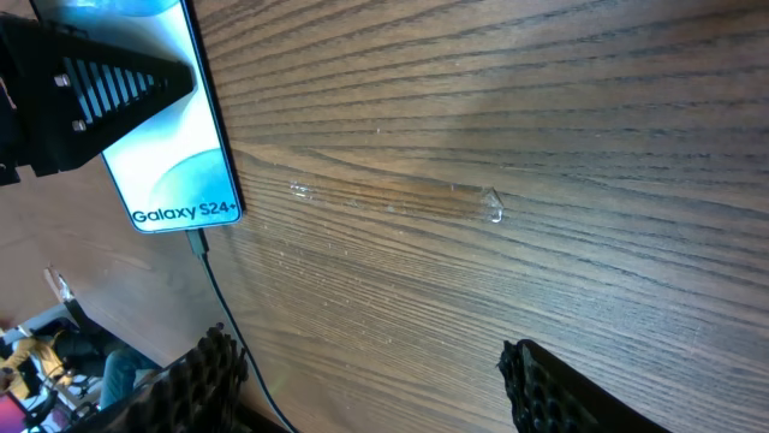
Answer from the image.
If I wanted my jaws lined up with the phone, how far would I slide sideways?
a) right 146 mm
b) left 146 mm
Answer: b) left 146 mm
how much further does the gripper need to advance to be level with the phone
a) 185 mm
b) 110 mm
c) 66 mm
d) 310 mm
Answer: a) 185 mm
